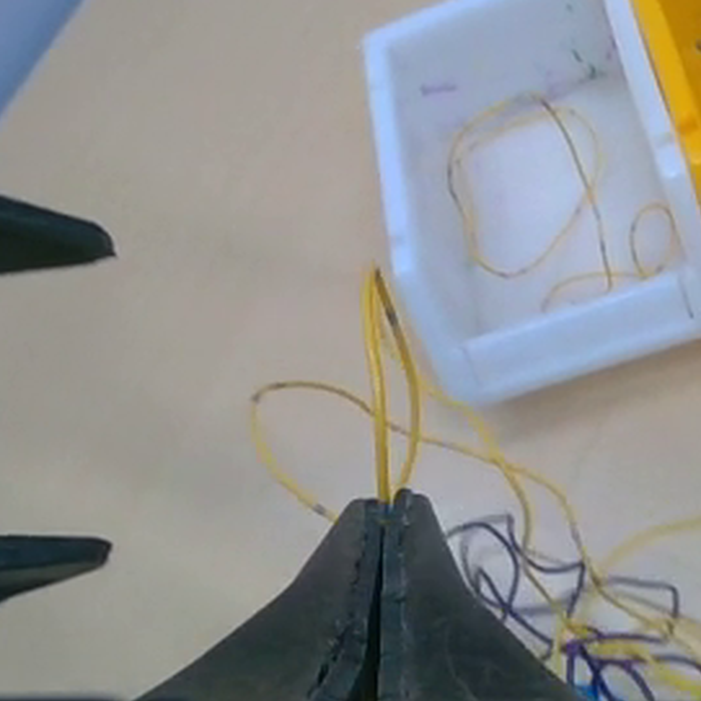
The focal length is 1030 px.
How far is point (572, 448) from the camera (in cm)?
43.5
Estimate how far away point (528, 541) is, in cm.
42.4
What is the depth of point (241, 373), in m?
0.524
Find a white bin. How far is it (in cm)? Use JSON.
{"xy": [539, 50], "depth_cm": 48.8}
